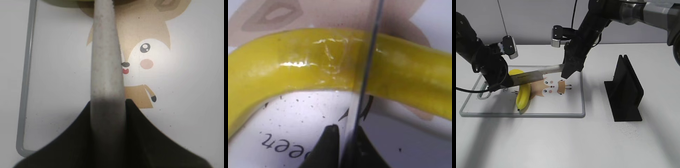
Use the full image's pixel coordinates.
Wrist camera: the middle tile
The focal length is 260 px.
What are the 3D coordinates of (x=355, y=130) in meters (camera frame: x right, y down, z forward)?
(0.007, 0.020, 0.114)

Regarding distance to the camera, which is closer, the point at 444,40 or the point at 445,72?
the point at 445,72

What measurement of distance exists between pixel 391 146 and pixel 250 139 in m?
0.085

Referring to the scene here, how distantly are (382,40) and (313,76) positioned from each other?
3.8 centimetres

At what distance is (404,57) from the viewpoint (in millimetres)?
120

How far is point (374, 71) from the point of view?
0.120m

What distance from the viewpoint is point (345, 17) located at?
0.501ft

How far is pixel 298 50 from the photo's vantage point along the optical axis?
0.395 feet

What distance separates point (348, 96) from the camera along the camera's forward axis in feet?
0.503

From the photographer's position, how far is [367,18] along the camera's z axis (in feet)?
0.499

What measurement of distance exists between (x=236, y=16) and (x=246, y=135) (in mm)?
73

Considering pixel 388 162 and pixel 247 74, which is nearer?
pixel 247 74

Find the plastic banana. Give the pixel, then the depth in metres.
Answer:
(327, 67), 0.120 metres

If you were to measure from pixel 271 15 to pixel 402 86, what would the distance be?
89 mm

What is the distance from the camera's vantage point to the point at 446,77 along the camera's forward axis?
0.119 meters

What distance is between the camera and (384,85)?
0.123 m

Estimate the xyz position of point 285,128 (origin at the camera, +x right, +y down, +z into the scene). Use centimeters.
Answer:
(-3.3, 2.7, 15.5)
